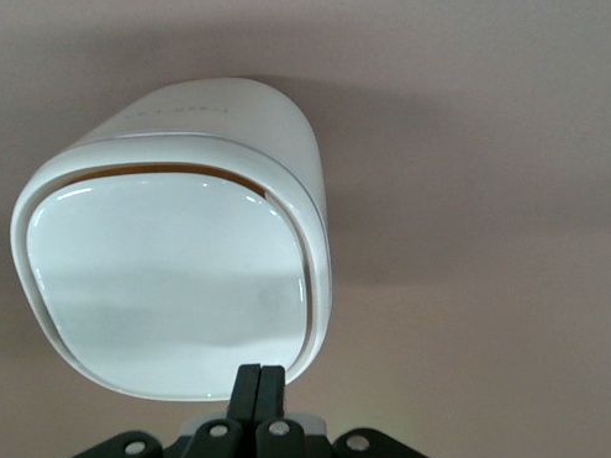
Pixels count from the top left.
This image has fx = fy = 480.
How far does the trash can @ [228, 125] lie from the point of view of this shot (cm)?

20.5cm.

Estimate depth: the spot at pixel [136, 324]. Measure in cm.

20.9cm.

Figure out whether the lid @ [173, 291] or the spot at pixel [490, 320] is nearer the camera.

The lid @ [173, 291].

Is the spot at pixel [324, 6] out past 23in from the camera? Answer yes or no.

No.

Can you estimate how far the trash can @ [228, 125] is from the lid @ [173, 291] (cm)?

7.5cm.

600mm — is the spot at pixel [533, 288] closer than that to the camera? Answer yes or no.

Yes.

